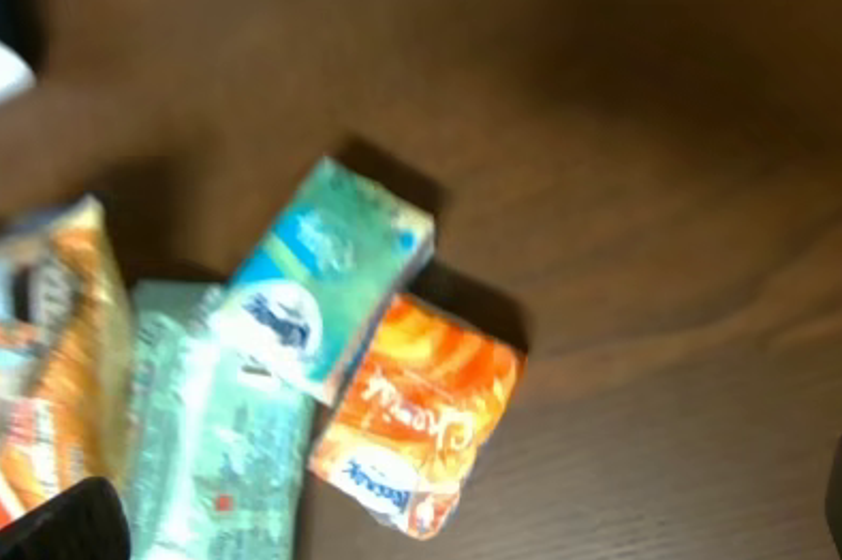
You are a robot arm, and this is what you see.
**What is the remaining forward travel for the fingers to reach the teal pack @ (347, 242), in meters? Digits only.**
0.153

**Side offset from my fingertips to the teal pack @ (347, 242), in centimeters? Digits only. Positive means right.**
-3.8

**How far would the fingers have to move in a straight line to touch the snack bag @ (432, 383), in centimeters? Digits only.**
14.3

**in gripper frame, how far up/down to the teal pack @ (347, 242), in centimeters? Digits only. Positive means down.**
2.3

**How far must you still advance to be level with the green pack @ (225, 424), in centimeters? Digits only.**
13.4

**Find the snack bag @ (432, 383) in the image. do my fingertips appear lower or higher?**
lower

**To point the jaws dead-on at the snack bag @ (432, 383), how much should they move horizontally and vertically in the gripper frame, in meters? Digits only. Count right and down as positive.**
[-0.008, 0.065]

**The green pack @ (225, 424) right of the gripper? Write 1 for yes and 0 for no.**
0

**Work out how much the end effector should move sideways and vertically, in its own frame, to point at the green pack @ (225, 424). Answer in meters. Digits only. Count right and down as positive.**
[-0.084, 0.087]

